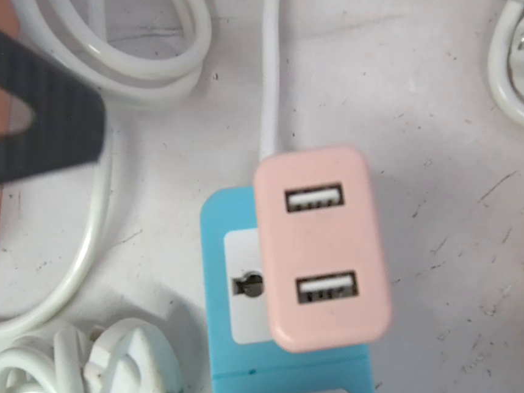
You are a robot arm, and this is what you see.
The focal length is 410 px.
Measure the pink charger located at [326, 281] for me, longest side. (in centimeters) No need to be exact. Spell it out. four centimetres
Looking at the pink charger located at [326, 281], how wide is it in centimeters? No need to be exact. Spell it out. three centimetres
